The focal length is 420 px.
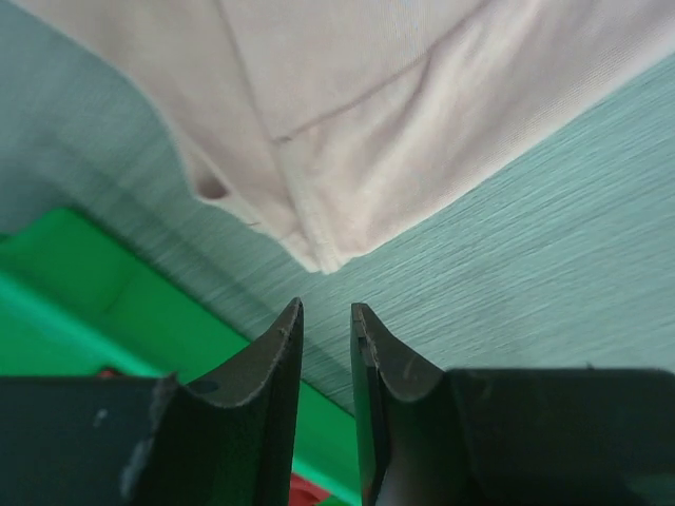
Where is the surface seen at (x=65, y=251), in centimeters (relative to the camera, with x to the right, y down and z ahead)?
(-12.8, -0.2, 19.2)

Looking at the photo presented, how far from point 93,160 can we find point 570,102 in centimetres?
19.9

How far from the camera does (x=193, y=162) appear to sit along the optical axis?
181mm

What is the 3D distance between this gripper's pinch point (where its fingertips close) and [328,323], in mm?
101

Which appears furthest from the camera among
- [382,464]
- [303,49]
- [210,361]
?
[210,361]

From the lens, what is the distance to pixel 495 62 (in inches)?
5.50

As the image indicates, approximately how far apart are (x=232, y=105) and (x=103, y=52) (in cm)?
5.1

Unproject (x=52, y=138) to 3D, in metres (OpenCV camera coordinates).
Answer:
(-0.131, -0.053, 0.187)

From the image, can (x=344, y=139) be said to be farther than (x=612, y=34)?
Yes

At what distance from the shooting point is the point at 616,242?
192mm

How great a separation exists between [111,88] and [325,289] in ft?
0.452

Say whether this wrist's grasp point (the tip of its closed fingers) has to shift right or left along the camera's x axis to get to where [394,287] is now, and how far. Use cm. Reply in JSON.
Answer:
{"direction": "right", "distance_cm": 3.4}

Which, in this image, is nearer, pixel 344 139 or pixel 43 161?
pixel 344 139

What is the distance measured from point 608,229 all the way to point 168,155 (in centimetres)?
20.3

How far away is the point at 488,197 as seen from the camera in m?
0.184

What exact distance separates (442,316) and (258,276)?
105 mm

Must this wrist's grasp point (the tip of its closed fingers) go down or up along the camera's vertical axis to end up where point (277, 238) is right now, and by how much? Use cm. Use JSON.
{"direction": "up", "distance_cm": 2.6}

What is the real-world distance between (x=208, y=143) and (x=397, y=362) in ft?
0.433

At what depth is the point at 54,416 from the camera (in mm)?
32

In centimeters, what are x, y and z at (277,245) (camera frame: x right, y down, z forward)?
(-3.1, -0.5, 21.4)

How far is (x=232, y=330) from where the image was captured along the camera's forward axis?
10.10 inches

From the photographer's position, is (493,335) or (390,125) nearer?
(390,125)

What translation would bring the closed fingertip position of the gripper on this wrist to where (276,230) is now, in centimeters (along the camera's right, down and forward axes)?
(-2.5, -3.0, 4.2)

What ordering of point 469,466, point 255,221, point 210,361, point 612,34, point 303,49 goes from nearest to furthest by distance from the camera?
point 469,466, point 612,34, point 303,49, point 255,221, point 210,361

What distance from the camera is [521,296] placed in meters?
0.219

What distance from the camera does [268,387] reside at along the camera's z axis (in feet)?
0.235

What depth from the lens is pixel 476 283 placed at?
0.708ft
